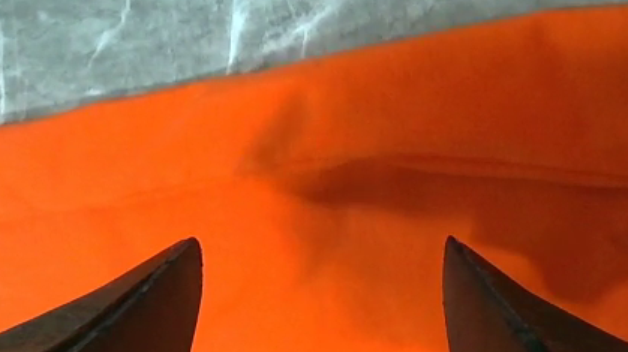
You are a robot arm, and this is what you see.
Q1. What side-to-side motion aligns the claw with the orange cloth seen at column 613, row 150?
A1. right 6.8 centimeters

Q2. What forward distance along the gripper's pointing direction separates the fingertips from the orange cloth?
A2. about 1.1 centimeters

